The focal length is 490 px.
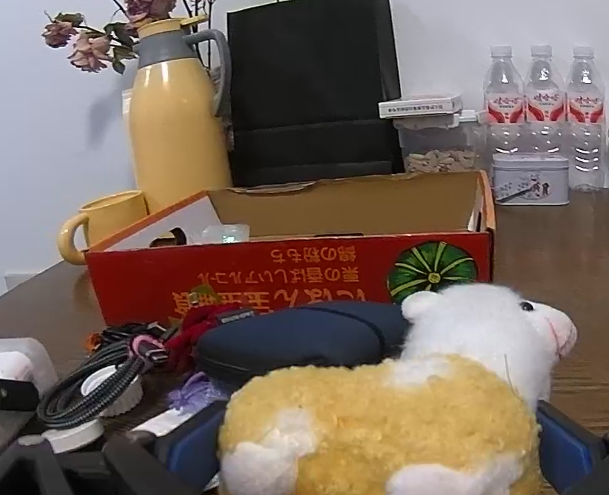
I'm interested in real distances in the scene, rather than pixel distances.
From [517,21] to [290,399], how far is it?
744mm

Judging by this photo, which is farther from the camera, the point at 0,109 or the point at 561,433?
the point at 0,109

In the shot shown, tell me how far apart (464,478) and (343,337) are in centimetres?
12.9

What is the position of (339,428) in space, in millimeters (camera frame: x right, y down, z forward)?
(7, 36, 94)

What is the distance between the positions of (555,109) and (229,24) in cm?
51.7

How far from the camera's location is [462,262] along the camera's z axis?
0.297 metres

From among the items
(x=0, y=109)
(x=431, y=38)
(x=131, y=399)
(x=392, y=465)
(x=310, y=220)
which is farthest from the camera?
(x=0, y=109)

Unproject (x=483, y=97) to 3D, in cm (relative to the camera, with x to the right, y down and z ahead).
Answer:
(27.2, -23.9, 71.1)

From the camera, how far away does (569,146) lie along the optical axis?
0.640 metres

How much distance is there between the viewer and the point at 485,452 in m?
0.086

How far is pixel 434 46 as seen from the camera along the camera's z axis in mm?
716

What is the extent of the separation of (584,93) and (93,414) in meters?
0.709

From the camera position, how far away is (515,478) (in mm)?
85

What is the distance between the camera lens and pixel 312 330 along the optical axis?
0.216 meters

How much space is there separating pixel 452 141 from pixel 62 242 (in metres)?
0.531

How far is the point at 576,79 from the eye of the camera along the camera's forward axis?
62.6cm

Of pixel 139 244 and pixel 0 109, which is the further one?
pixel 0 109

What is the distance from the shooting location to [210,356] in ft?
0.700

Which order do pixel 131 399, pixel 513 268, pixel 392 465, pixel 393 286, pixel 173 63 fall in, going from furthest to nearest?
1. pixel 173 63
2. pixel 513 268
3. pixel 393 286
4. pixel 131 399
5. pixel 392 465

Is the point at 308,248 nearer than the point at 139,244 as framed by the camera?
Yes

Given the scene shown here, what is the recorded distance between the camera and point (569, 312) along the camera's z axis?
0.316 meters

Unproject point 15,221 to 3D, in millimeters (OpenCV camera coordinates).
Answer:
(-825, -88, 1229)
